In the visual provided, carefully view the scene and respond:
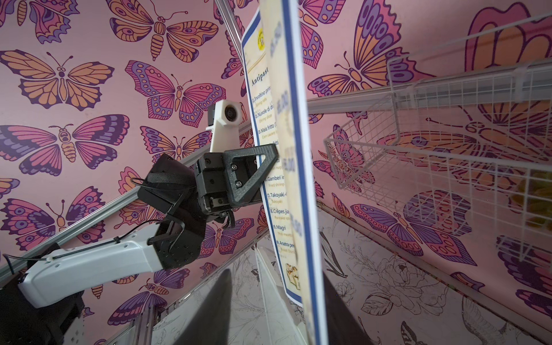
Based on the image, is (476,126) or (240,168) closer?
(240,168)

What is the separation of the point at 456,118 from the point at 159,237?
475mm

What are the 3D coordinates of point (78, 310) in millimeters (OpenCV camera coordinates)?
(-356, 244, 358)

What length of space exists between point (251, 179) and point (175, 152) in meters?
0.56

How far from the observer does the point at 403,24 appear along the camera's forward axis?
28.6 centimetres

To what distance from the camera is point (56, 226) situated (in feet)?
1.91

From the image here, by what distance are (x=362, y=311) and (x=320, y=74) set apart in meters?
0.53

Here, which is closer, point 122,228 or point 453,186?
point 453,186

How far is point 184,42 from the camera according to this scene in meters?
0.63

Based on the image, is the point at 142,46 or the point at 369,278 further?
the point at 142,46

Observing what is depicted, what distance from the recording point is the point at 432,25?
261 mm

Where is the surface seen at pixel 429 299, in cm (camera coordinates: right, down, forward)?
(33.5, 25.7, 41.0)

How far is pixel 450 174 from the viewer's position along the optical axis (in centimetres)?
33.6

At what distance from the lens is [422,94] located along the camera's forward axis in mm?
272

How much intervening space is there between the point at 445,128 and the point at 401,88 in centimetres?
9.8

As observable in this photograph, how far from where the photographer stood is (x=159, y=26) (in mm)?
600

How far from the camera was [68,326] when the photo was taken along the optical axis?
1.128 feet

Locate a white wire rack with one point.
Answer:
(397, 117)
